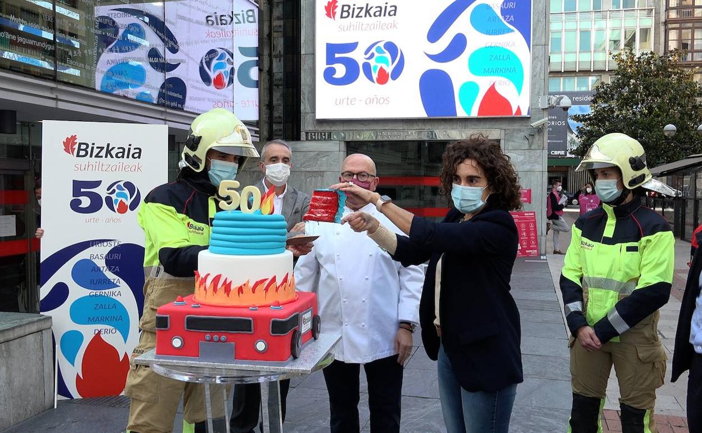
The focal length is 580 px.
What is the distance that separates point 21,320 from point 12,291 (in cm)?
387

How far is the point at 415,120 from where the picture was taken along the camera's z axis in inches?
625

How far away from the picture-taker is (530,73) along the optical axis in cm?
1506

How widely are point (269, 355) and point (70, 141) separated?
3648mm

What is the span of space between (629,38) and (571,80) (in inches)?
243

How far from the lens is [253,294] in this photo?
2.35 metres

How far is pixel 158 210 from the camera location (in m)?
2.89

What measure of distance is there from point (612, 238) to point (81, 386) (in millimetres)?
4500

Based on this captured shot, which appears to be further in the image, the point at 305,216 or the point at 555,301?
the point at 555,301

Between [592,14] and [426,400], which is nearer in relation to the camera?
[426,400]

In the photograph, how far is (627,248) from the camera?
343 centimetres

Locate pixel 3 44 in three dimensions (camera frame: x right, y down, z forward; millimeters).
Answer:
(-4481, -2217, 7504)

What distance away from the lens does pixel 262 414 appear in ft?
7.93

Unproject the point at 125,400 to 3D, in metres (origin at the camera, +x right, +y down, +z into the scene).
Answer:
(-2.02, 1.65, 5.21)

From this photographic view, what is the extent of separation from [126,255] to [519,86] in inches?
484

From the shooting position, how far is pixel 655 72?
25.4m

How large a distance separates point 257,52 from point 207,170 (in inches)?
523

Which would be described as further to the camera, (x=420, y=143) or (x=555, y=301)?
(x=420, y=143)

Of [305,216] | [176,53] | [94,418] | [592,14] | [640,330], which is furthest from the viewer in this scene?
[592,14]

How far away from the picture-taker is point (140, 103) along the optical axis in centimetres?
1043

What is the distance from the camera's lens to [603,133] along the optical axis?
25797mm

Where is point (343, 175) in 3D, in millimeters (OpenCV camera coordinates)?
(-42, -247, 3469)

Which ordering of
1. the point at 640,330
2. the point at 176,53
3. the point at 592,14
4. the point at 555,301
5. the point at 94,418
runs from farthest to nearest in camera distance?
1. the point at 592,14
2. the point at 176,53
3. the point at 555,301
4. the point at 94,418
5. the point at 640,330
